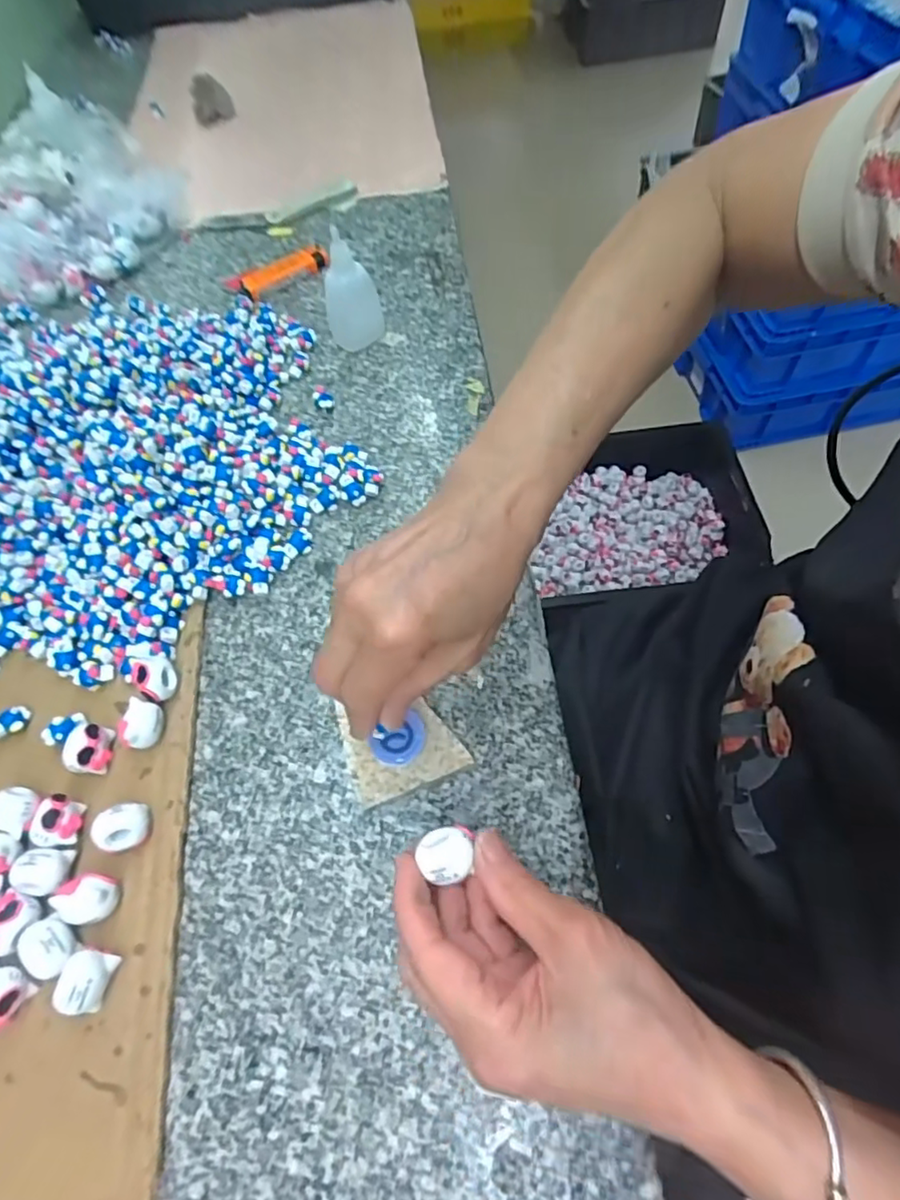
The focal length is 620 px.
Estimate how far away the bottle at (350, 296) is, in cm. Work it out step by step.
Edge pixels: (332, 225), (363, 349)
Actual size ≈ 10.2 cm
Size in pixels = √((363 − 332)² + (349 − 225)²) = 128 px
Distance from the camera = focal length × actual size / size in pixels = 620 × 10.2 / 128 = 49.4 cm
